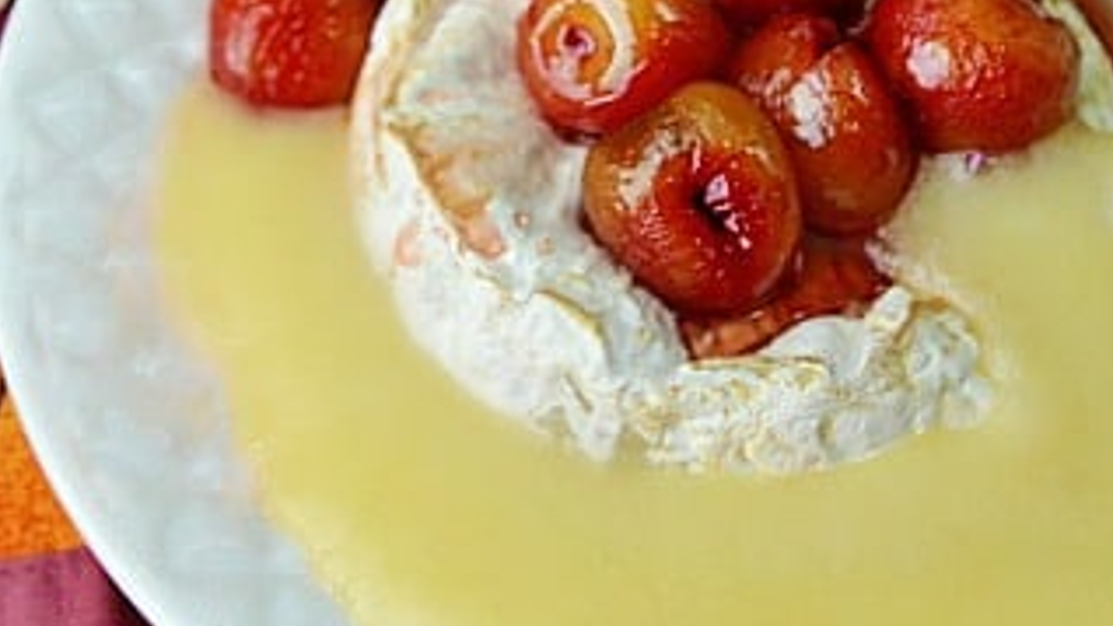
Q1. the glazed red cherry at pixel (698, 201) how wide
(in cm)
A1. Approximately 2.4 cm

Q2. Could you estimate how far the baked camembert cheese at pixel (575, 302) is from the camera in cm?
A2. Approximately 40.2 cm

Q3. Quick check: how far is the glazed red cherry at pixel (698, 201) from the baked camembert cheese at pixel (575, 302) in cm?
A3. Approximately 2.0 cm

